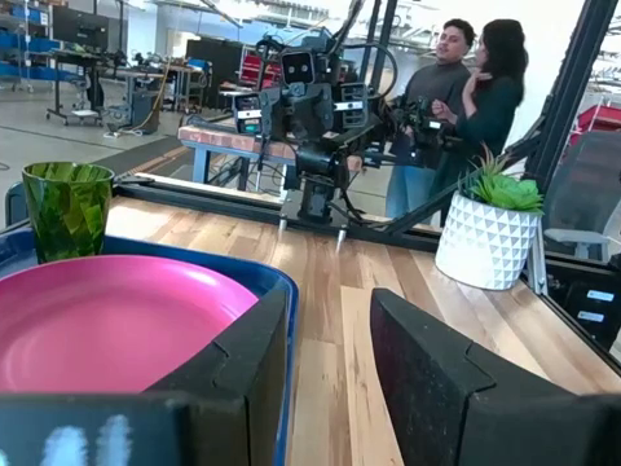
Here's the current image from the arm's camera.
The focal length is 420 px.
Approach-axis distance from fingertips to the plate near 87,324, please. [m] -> Roughly 0.232 m.
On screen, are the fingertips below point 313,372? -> No.
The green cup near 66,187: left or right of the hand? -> The answer is left.
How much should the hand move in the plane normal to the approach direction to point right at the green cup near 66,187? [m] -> The gripper should go 0.241 m to the left and 0.041 m down.
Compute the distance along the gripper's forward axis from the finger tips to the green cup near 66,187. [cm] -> Roughly 31.3 cm.
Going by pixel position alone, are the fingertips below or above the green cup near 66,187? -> In the picture, the fingertips are below the green cup near 66,187.
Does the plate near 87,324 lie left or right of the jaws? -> Left, no doubt.
